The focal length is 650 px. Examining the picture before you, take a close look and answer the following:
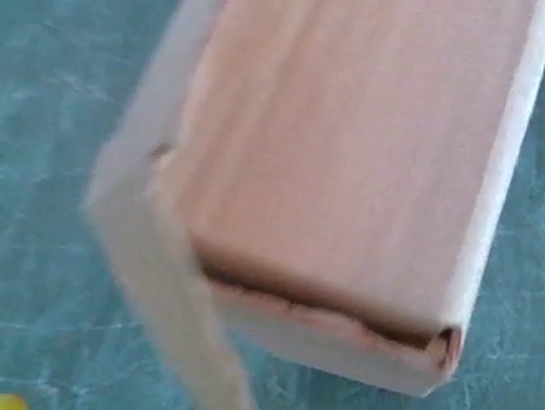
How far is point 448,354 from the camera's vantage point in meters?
0.071

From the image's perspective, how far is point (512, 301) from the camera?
17.5cm

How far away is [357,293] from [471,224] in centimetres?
1.5

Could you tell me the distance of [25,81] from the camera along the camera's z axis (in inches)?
8.19

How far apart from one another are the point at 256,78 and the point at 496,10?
0.032m

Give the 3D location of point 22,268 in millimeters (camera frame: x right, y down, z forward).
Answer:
(-71, 18, 194)

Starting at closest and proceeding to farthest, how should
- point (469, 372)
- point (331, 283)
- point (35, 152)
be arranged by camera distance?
point (331, 283), point (469, 372), point (35, 152)

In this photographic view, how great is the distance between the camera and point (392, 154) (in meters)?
0.076

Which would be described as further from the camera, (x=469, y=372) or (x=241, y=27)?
(x=469, y=372)

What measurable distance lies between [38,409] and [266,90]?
0.140 meters

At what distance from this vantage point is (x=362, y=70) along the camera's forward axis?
0.260 ft

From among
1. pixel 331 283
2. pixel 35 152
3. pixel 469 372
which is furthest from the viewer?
pixel 35 152

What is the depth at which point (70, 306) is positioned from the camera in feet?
0.624

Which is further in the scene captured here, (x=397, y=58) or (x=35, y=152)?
(x=35, y=152)

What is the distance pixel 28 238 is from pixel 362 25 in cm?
14.5

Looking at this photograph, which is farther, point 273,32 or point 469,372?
point 469,372

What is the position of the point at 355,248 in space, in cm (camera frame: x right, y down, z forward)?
(1.0, 0.5, 7.3)

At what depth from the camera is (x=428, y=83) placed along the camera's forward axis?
7.8 centimetres

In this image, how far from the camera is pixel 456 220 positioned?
2.87 inches

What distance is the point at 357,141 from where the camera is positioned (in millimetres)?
77

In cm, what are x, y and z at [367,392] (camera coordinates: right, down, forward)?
(2.6, 5.0, 17.4)

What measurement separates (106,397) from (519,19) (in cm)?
14.9

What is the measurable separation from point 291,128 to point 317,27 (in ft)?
0.046
